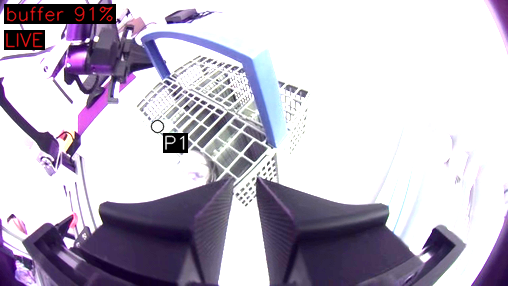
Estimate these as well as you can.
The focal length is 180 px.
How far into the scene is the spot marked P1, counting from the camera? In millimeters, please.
191 millimetres.
